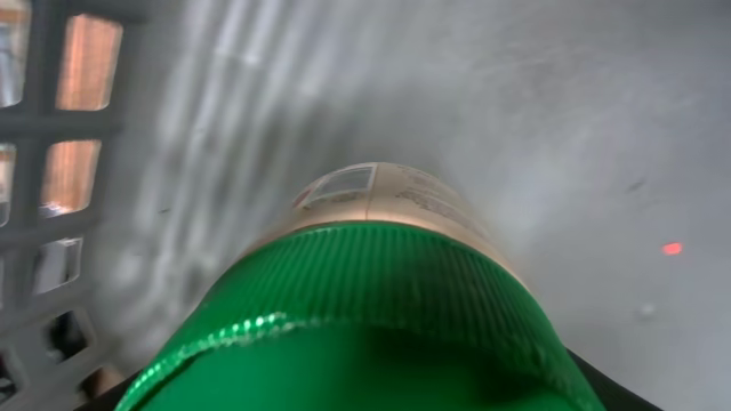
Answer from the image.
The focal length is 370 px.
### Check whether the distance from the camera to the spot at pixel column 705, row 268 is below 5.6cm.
No.

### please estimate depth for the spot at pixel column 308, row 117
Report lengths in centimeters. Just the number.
12.0

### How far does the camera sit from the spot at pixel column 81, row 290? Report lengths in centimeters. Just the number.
12.9

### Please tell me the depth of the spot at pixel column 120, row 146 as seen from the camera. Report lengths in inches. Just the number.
4.7

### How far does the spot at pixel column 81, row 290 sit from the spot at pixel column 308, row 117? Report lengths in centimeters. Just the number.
10.1

